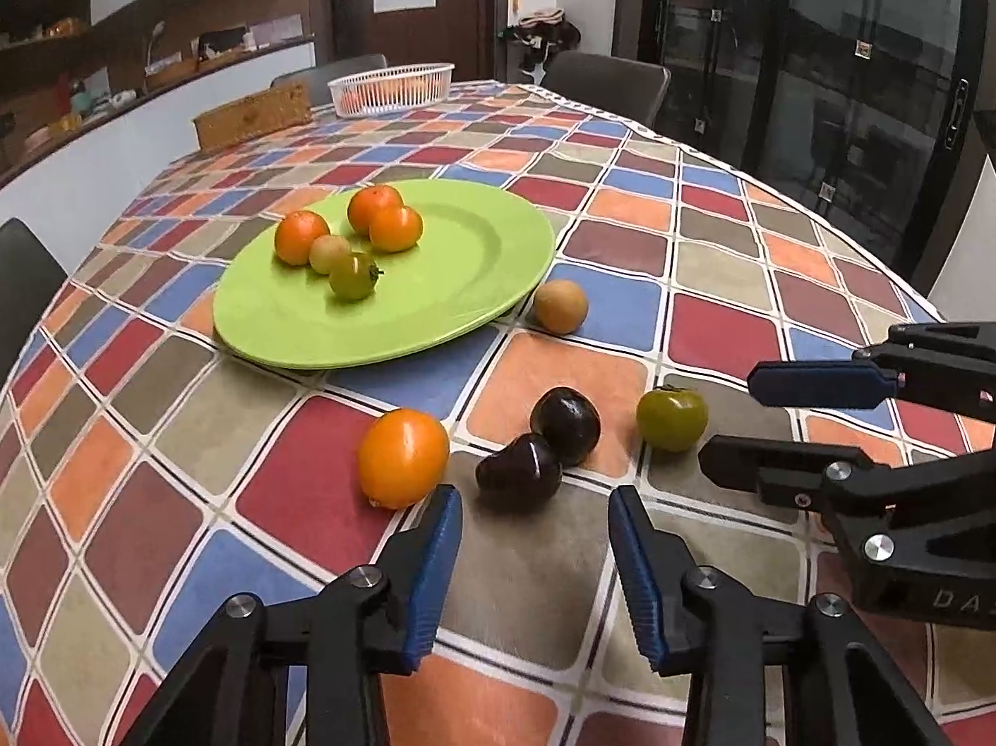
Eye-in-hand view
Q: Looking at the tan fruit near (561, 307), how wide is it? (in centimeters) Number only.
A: 2.7
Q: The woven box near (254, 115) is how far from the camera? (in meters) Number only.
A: 0.590
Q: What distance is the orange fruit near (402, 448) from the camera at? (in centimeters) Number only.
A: 13.5
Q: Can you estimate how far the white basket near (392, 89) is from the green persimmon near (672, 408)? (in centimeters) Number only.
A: 79.0
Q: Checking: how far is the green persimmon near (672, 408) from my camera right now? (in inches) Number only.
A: 6.1
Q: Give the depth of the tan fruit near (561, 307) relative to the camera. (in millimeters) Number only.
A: 201
